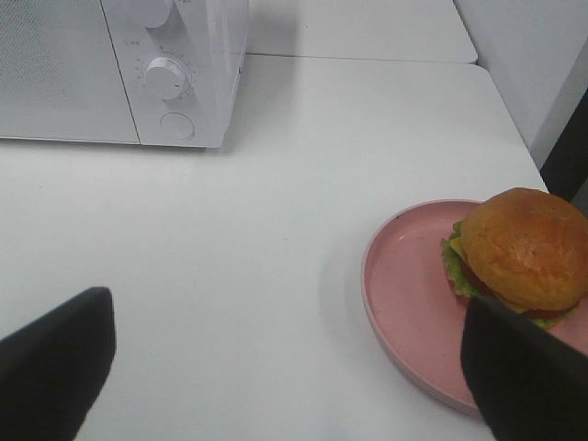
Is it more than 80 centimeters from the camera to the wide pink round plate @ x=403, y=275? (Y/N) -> N
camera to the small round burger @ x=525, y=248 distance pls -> Roughly 31.1 centimeters
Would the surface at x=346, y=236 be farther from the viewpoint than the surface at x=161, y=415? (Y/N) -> Y
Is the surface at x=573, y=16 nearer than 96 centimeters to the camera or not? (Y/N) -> Y
